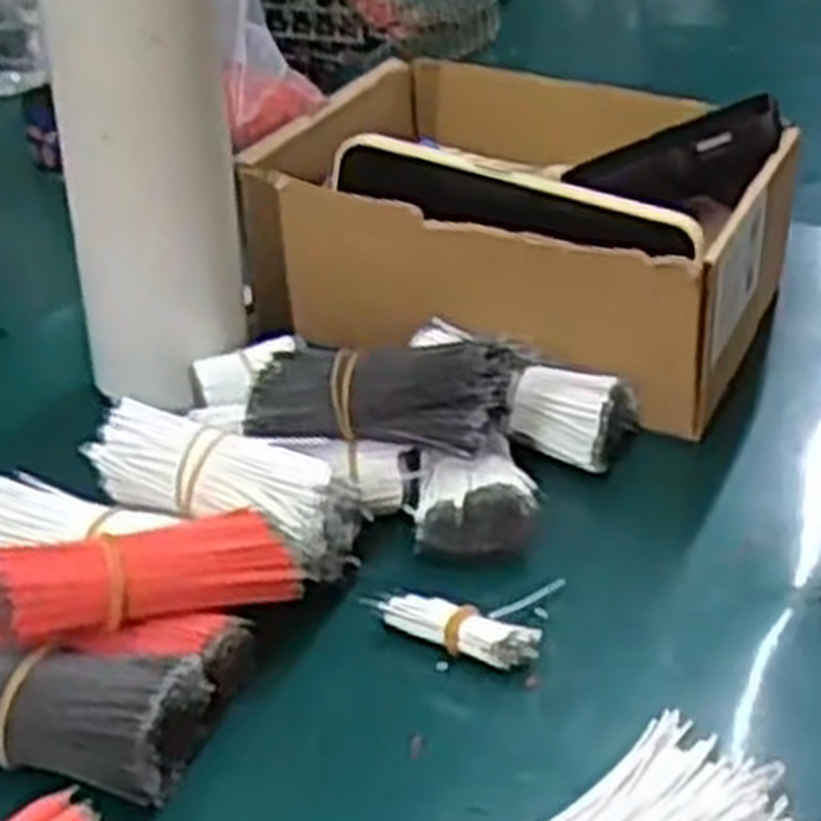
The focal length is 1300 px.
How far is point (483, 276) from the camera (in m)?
0.544
